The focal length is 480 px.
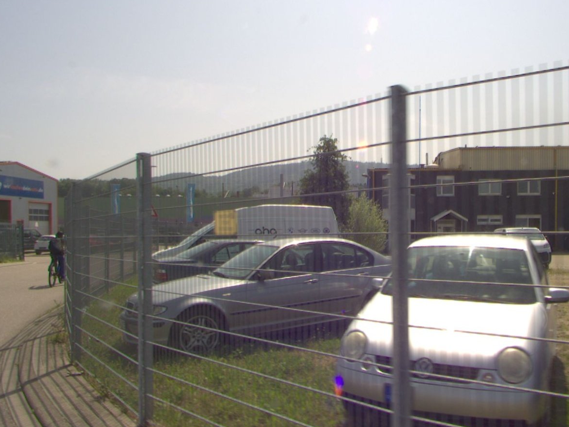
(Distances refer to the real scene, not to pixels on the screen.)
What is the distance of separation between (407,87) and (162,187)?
2.27 metres

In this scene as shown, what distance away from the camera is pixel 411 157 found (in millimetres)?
2072

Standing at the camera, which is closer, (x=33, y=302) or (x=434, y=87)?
(x=434, y=87)

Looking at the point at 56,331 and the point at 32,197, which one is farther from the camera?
the point at 32,197

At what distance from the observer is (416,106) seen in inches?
80.3

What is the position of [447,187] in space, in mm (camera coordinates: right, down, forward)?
(700, -110, 1973)

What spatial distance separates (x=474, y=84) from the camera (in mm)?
1881

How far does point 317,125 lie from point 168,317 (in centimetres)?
400

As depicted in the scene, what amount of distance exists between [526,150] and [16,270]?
35307 millimetres

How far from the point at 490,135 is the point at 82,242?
4.94 m

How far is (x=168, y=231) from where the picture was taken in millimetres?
3620

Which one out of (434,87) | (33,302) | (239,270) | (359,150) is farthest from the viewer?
(33,302)

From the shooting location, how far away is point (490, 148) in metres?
37.3

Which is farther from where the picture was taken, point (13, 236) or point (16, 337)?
point (13, 236)

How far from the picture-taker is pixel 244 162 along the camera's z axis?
2918 mm

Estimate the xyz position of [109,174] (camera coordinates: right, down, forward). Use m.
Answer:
(-1.61, -0.35, 4.70)

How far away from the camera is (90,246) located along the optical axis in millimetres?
5373

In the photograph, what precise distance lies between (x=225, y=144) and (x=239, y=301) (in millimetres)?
3319

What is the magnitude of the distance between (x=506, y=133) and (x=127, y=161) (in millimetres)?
3276

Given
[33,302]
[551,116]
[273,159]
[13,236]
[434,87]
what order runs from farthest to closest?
[13,236]
[33,302]
[273,159]
[434,87]
[551,116]

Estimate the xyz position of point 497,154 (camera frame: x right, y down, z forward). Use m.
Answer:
(17.46, -4.68, 37.35)

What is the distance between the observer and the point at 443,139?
1.96 meters

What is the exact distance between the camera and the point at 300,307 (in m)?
6.46
